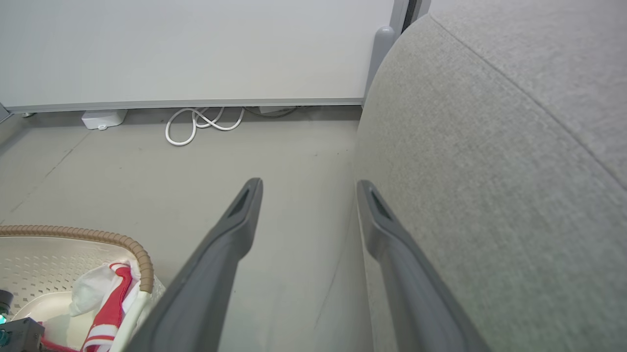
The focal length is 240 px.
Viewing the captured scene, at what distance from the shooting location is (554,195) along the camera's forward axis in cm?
8.5

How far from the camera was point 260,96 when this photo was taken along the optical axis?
23.14 inches

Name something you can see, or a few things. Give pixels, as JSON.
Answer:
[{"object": "white cable", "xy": [196, 122]}]

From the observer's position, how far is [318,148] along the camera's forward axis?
591 millimetres

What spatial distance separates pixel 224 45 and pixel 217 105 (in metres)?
0.149

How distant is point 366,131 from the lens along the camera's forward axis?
29.5 centimetres

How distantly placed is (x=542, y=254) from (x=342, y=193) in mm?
418

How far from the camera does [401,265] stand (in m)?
0.067

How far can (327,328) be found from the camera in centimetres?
33.4

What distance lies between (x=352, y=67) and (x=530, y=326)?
55.7 centimetres

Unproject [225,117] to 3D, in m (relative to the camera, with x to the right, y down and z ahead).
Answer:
(-0.239, -0.160, 0.666)

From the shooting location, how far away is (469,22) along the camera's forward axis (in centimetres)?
18.0

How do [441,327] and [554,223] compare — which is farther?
[554,223]

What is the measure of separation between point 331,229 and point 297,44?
388mm

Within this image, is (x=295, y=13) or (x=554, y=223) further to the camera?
(x=295, y=13)

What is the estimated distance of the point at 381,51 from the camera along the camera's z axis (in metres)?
0.517

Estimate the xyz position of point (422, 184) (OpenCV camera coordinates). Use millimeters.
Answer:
(71, 6, 153)

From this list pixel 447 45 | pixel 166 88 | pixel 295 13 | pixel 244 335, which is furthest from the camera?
pixel 166 88
